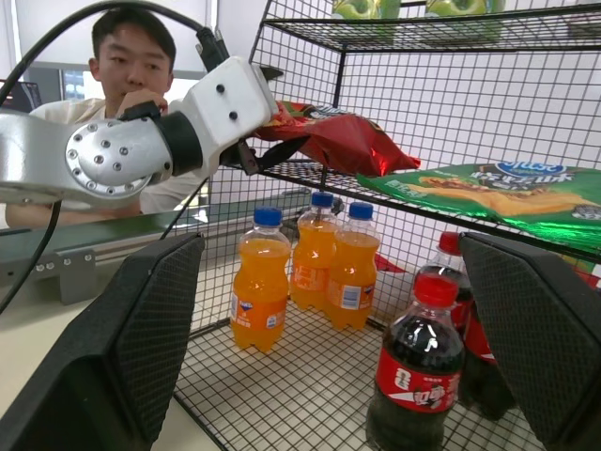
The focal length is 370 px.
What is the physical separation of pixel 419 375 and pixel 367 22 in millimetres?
303

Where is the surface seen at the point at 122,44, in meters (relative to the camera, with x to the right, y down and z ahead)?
(-0.353, -0.373, 0.757)

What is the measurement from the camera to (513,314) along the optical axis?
0.077 m

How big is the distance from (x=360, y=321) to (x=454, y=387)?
193 mm

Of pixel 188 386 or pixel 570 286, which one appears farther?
pixel 188 386

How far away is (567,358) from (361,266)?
399 mm

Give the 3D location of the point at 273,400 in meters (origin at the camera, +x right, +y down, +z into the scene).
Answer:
(-0.019, 0.160, 0.338)

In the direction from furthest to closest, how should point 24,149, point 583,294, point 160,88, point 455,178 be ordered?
point 160,88 → point 455,178 → point 24,149 → point 583,294

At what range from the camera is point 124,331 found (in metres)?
0.060

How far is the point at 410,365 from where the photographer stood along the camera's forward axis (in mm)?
279

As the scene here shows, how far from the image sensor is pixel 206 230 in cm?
60.0

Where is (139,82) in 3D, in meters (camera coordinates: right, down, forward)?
(-0.333, -0.309, 0.795)

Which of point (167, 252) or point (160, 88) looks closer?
point (167, 252)

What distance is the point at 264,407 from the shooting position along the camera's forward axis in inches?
12.88

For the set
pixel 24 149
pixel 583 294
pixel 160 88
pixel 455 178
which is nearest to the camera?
pixel 583 294

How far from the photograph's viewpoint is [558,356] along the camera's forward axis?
65mm

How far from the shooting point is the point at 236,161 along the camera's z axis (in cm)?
33.4

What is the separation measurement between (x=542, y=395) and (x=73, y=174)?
26.0 centimetres

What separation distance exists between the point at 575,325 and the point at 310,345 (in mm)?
386

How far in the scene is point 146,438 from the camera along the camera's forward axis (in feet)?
0.219

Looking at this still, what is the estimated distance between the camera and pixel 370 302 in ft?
1.567

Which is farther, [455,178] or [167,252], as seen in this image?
[455,178]

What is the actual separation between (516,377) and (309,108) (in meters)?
0.354
